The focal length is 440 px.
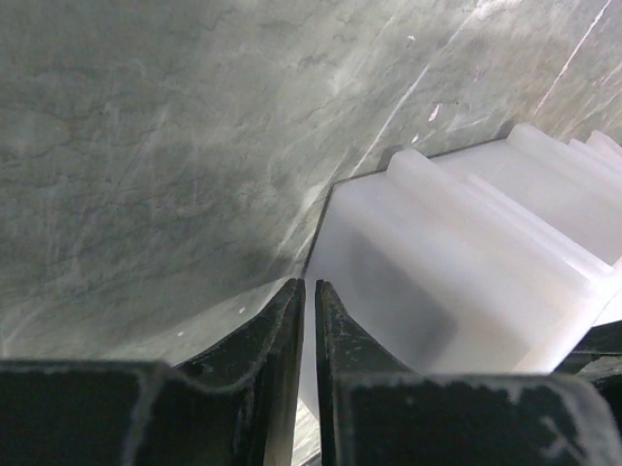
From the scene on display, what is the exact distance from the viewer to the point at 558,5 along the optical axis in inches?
6.49

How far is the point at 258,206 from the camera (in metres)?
0.122

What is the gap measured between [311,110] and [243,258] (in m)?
0.049

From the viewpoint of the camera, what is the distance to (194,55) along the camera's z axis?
3.22 inches

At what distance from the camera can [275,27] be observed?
8.9cm

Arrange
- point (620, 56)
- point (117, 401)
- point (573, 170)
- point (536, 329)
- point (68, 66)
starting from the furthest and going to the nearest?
point (620, 56), point (573, 170), point (536, 329), point (68, 66), point (117, 401)

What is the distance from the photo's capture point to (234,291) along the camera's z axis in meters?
0.141

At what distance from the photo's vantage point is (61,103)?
7.2 centimetres

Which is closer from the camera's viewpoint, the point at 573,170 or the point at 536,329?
the point at 536,329

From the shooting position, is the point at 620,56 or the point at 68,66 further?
the point at 620,56

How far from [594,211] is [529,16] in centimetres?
7.6

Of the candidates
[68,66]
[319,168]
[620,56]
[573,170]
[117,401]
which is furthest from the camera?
[620,56]

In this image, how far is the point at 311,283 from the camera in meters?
0.165

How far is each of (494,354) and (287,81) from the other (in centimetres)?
8.6

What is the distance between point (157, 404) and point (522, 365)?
100 mm

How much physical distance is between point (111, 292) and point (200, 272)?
0.96 inches

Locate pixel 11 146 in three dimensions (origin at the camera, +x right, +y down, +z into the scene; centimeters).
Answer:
(-4.8, -1.4, 7.1)

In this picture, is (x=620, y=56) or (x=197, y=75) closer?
(x=197, y=75)

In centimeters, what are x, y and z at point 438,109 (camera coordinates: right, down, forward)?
(4.5, -4.4, 15.4)

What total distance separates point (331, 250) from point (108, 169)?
0.083 metres

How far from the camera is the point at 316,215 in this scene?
145 mm

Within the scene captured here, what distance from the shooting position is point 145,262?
107mm

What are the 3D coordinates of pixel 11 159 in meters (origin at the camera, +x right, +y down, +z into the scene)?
(-0.049, -0.012, 0.073)
